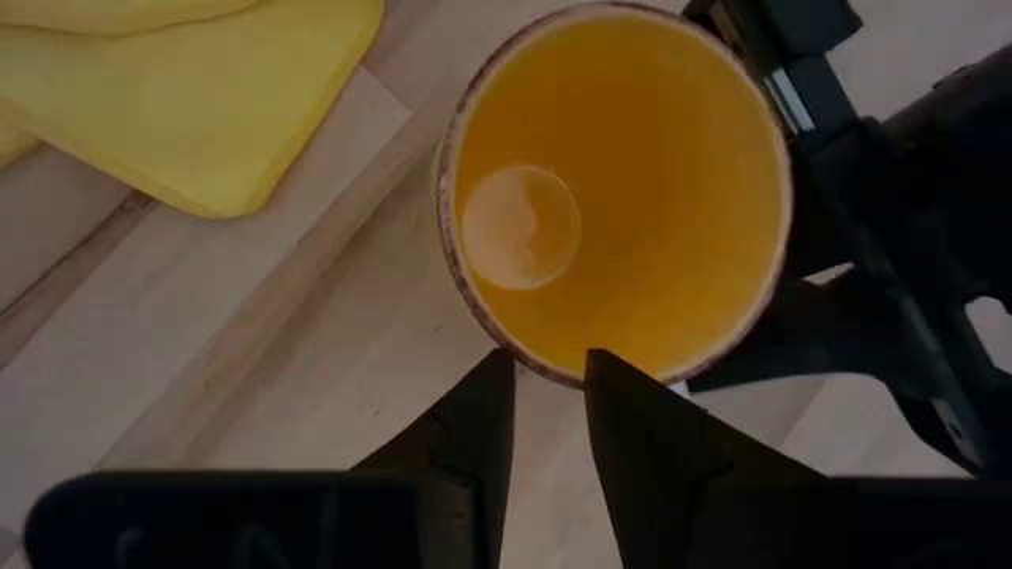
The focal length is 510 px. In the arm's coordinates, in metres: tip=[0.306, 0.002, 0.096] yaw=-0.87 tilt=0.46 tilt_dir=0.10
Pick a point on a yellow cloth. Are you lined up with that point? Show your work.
Yellow cloth: at (187, 105)
Where the gripper would land: (469, 343)
Error right in the image ≈ -0.098 m
Error up in the image ≈ 0.082 m
Image right, in the arm's axes = (cos(yaw), sin(yaw)) = (cos(-0.87), sin(-0.87)) = (0.645, -0.764)
Image up, in the arm's axes = (-sin(yaw), cos(yaw)) = (0.764, 0.645)
Move = error right × image right + error up × image up = -0.098 × (0.645, -0.764) + 0.082 × (0.764, 0.645) = (-0.001, 0.128) m
Goal = tip + move = (0.306, 0.002) + (-0.001, 0.128) = (0.305, 0.130) m
Length of the move = √((-0.001)² + 0.128²) = 0.128 m
Lined up (within 0.02 m)? 0.128 ≥ 0.02, so no
